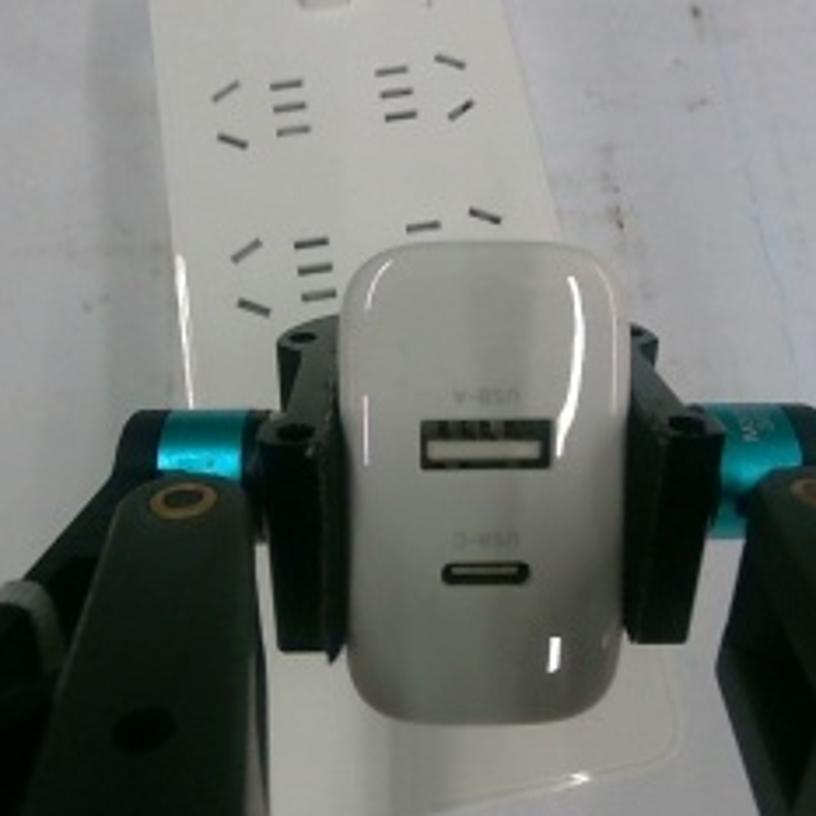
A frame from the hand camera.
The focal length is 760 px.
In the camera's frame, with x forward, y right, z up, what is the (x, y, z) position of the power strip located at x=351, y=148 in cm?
(17.5, -1.1, 6.2)
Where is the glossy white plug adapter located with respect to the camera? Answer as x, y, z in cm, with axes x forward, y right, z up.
(9.3, 1.0, 0.7)
